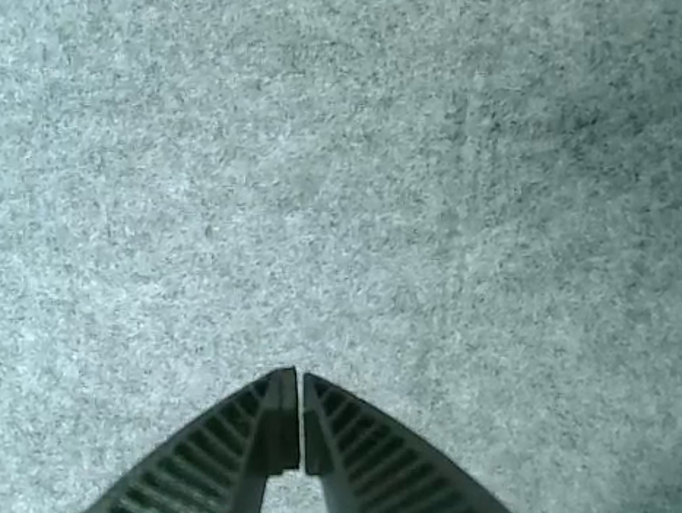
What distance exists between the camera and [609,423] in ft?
0.787

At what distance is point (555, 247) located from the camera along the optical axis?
0.240 metres

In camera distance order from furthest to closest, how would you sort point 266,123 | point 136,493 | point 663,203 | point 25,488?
point 25,488 → point 266,123 → point 663,203 → point 136,493

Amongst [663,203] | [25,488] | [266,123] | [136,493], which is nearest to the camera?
[136,493]

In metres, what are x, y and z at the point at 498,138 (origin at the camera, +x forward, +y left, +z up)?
(0.242, -0.057, 0.043)

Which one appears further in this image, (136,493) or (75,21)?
(75,21)

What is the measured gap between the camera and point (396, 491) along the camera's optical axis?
0.311 feet

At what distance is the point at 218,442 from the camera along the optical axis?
10.9 cm

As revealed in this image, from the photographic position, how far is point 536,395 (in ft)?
0.802

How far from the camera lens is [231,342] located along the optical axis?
0.885 ft

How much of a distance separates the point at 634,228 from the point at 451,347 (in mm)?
77

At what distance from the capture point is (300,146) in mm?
258

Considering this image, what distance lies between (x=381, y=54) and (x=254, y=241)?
0.087 metres

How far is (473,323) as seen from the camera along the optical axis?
0.814 feet

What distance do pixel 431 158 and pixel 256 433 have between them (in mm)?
158

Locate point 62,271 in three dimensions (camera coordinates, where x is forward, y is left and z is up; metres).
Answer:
(0.284, 0.121, -0.006)

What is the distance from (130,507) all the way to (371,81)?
0.192 m

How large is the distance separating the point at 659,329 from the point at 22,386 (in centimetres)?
26.3

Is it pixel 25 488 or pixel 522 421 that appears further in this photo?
pixel 25 488

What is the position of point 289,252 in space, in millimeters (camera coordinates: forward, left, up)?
(261, 20, 2)

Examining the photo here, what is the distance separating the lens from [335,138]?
0.254 meters

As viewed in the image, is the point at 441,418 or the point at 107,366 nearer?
the point at 441,418

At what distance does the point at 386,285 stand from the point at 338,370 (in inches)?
1.55
